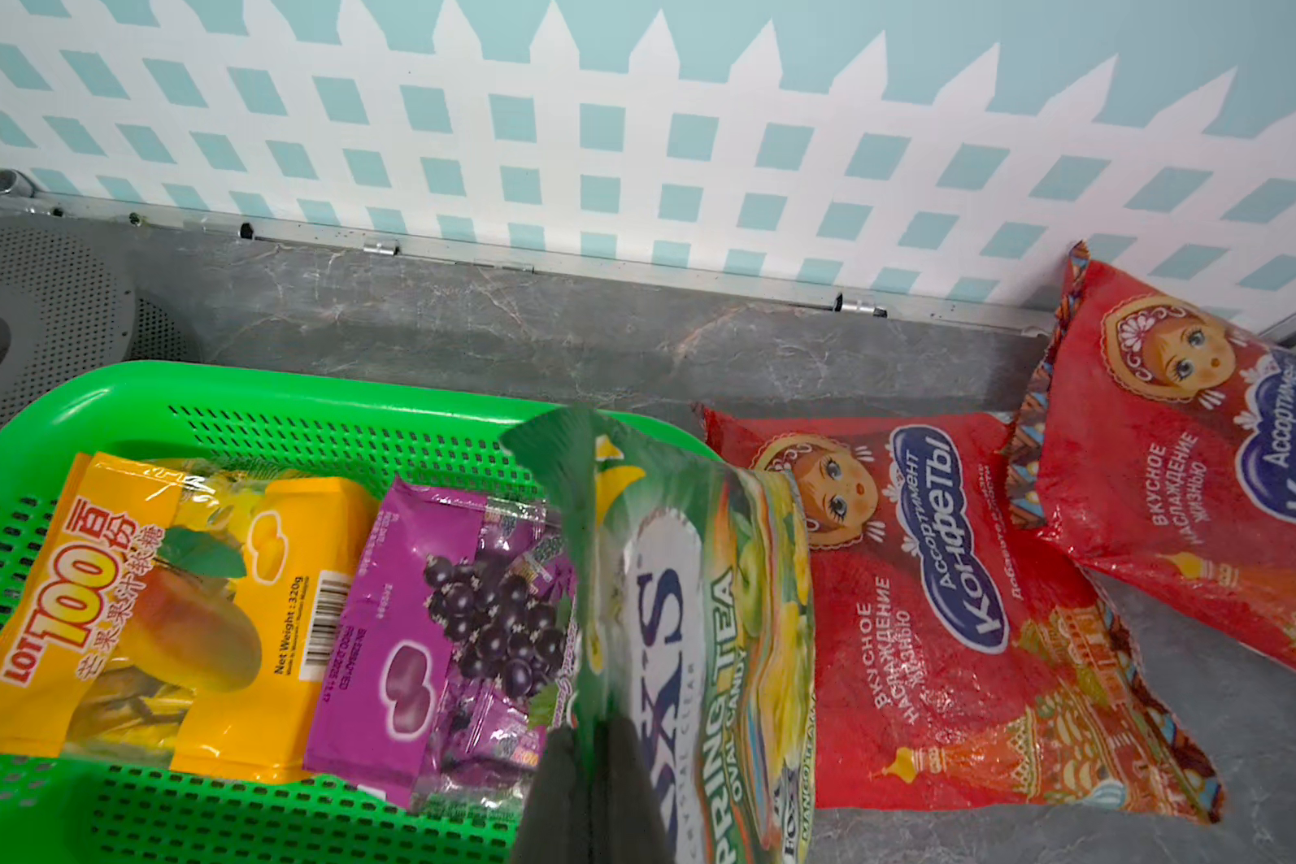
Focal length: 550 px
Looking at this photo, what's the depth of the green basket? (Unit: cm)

25.9 cm

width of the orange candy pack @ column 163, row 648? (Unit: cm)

14.8 cm

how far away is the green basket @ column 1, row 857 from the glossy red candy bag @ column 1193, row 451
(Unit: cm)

68.0 cm

